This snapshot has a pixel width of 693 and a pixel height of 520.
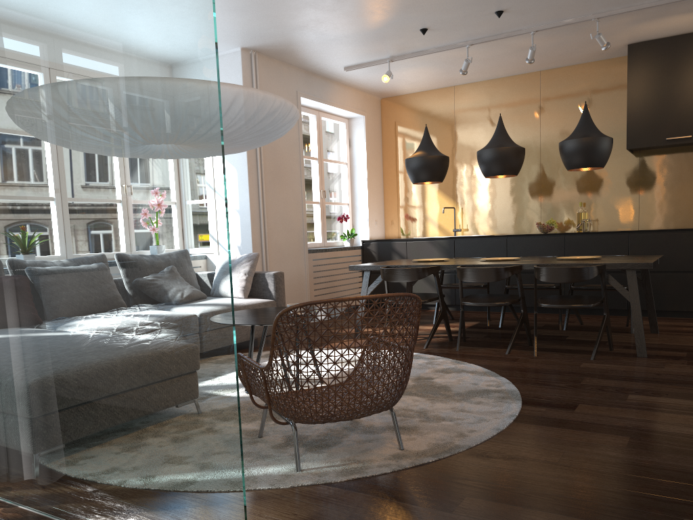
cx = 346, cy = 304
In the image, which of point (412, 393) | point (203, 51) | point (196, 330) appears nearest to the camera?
point (203, 51)

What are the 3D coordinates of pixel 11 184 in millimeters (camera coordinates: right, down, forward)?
(-1127, -405, 2011)

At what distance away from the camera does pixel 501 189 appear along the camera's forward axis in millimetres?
7455

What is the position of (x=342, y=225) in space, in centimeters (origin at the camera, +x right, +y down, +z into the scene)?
(-41, -737, 5520)

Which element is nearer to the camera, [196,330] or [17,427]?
[196,330]

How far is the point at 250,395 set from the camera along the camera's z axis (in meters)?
2.70

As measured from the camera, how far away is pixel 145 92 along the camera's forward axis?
5.34ft

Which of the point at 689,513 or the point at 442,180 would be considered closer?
the point at 689,513

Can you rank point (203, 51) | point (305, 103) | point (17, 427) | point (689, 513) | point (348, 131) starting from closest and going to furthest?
point (203, 51) → point (689, 513) → point (17, 427) → point (305, 103) → point (348, 131)

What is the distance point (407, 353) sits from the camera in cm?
269

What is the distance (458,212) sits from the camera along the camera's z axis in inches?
306

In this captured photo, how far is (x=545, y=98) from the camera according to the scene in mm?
7057

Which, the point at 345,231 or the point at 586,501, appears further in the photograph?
the point at 345,231

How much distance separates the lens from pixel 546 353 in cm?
457

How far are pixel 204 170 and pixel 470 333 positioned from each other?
436 centimetres

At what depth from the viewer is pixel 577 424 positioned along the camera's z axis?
9.51 feet

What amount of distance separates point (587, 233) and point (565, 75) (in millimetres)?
1976

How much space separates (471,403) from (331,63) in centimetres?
449

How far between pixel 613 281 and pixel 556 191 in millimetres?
2987

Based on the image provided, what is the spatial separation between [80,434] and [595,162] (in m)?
4.26

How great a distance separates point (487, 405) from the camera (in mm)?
3246

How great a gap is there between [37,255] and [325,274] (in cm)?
517

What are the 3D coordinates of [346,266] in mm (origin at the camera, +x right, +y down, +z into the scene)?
(4, -484, 7507)
